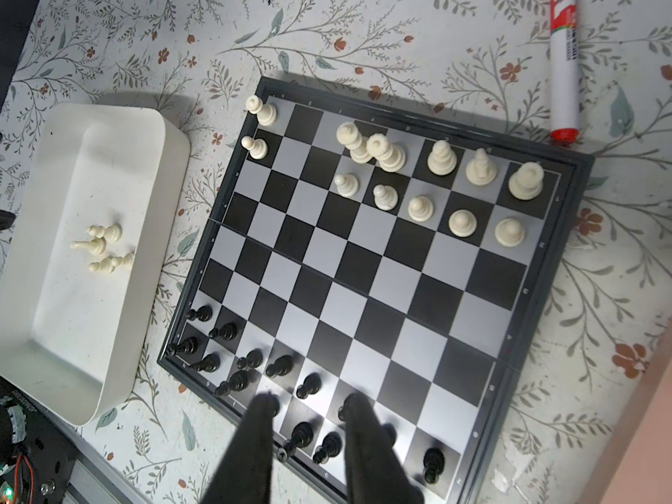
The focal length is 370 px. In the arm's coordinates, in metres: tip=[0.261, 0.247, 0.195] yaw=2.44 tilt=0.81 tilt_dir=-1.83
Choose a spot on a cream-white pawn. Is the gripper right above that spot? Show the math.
Cream-white pawn: at (525, 180)
Going straight down, the gripper lands at: (412, 345)
Gap right in the picture ~ 0.073 m
Gap up in the picture ~ 0.086 m
Picture right, in the arm's axes = (cos(yaw), sin(yaw)) = (cos(2.44), sin(2.44)) = (-0.764, 0.645)
Picture up, in the arm's axes = (-sin(yaw), cos(yaw)) = (-0.645, -0.764)
Move = gap right * picture right + gap up * picture up = 0.073 * (-0.764, 0.645) + 0.086 * (-0.645, -0.764) = (-0.111, -0.019) m
New position = tip + move = (0.261, 0.247) + (-0.111, -0.019) = (0.150, 0.228) m
Length of the move = sqrt((-0.111)**2 + (-0.019)**2) = 0.113 m
Lined up (within 0.02 m)? 0.113 >= 0.02, so no
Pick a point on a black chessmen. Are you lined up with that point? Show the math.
Black chessmen: at (331, 447)
Going straight down, the gripper lands at: (412, 345)
Gap right in the picture ~ -0.055 m
Gap up in the picture ~ -0.059 m
Picture right, in the arm's axes = (cos(yaw), sin(yaw)) = (cos(2.44), sin(2.44)) = (-0.764, 0.645)
Picture up, in the arm's axes = (-sin(yaw), cos(yaw)) = (-0.645, -0.764)
Move = gap right * picture right + gap up * picture up = -0.055 * (-0.764, 0.645) + (-0.059) * (-0.645, -0.764) = (0.080, 0.010) m
New position = tip + move = (0.261, 0.247) + (0.080, 0.010) = (0.341, 0.257) m
Length of the move = sqrt(0.080**2 + 0.010**2) = 0.081 m
Lined up (within 0.02 m)? 0.081 >= 0.02, so no
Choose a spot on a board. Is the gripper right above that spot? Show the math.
Board: at (401, 309)
Going straight down, the gripper lands at: (412, 345)
Gap right in the picture ~ -0.005 m
Gap up in the picture ~ 0.022 m
Picture right, in the arm's axes = (cos(yaw), sin(yaw)) = (cos(2.44), sin(2.44)) = (-0.764, 0.645)
Picture up, in the arm's axes = (-sin(yaw), cos(yaw)) = (-0.645, -0.764)
Move = gap right * picture right + gap up * picture up = -0.005 * (-0.764, 0.645) + 0.022 * (-0.645, -0.764) = (-0.010, -0.020) m
New position = tip + move = (0.261, 0.247) + (-0.010, -0.020) = (0.251, 0.227) m
Length of the move = sqrt((-0.010)**2 + (-0.020)**2) = 0.022 m
Lined up (within 0.02 m)? 0.022 >= 0.02, so no
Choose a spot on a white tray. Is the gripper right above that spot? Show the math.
White tray: at (69, 318)
Going straight down, the gripper lands at: (412, 345)
Gap right in the picture ~ -0.364 m
Gap up in the picture ~ 0.014 m
Picture right, in the arm's axes = (cos(yaw), sin(yaw)) = (cos(2.44), sin(2.44)) = (-0.764, 0.645)
Picture up, in the arm's axes = (-sin(yaw), cos(yaw)) = (-0.645, -0.764)
Move = gap right * picture right + gap up * picture up = -0.364 * (-0.764, 0.645) + 0.014 * (-0.645, -0.764) = (0.269, -0.245) m
New position = tip + move = (0.261, 0.247) + (0.269, -0.245) = (0.530, 0.002) m
Length of the move = sqrt(0.269**2 + (-0.245)**2) = 0.364 m
Lined up (within 0.02 m)? 0.364 >= 0.02, so no
